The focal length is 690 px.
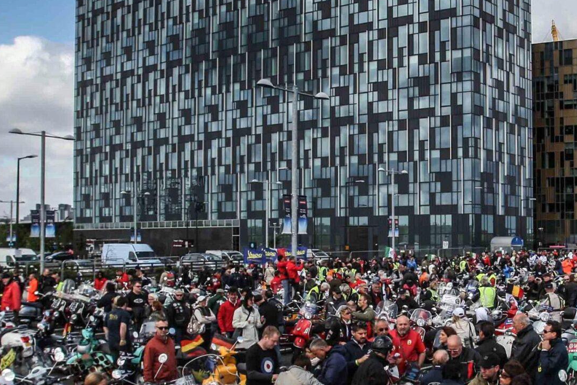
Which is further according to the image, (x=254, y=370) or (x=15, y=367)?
(x=15, y=367)

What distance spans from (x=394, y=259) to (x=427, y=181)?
40186mm

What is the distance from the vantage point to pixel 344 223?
260 ft

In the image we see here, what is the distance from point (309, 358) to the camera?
9108mm

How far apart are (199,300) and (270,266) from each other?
6729mm

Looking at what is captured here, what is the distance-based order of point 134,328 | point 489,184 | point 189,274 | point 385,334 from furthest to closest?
point 489,184, point 189,274, point 134,328, point 385,334

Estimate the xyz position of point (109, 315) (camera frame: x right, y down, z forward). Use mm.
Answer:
(-4091, 2932, 17291)

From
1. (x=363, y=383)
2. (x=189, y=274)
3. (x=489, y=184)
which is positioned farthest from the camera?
(x=489, y=184)

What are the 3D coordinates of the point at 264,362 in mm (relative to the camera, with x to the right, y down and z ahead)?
(-281, 2206, 9084)

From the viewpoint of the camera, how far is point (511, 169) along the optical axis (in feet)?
251

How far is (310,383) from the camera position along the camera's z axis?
7850mm

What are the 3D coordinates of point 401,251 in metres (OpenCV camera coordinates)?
(8.05, 4.18, 48.41)

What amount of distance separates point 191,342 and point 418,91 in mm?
65014

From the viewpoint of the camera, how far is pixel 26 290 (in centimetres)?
2519

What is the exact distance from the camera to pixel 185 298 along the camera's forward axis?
20914mm

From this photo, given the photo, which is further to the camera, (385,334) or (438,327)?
(438,327)

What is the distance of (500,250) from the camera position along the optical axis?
4715 centimetres

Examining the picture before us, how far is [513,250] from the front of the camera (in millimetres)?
54804

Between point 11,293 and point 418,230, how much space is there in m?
57.0

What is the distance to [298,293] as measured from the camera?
23841 mm

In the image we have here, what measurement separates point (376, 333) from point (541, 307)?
7393mm

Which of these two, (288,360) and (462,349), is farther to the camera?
(288,360)

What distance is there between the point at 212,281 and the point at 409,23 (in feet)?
186
